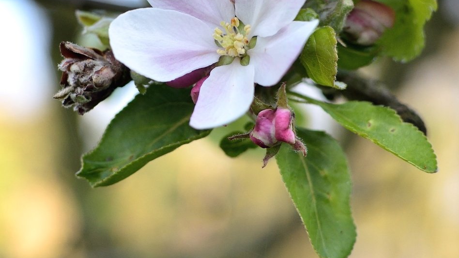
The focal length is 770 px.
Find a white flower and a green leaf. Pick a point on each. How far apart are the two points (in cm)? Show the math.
White flower: at (219, 24), depth ≈ 16.3 cm
Green leaf: at (142, 134), depth ≈ 17.5 cm
Offset in the image plane ≈ 3.0 cm
Depth offset = 17.5 − 16.3 = 1.2 cm
Distance = √(offset in the image plane² + depth offset²) = √(3.0² + 1.2²) = 3.2 cm
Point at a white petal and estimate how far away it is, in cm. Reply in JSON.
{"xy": [161, 42], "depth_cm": 15.4}
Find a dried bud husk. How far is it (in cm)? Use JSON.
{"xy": [88, 76], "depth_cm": 16.0}
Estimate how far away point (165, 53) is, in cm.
15.5
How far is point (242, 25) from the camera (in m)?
0.162
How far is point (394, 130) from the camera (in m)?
0.165
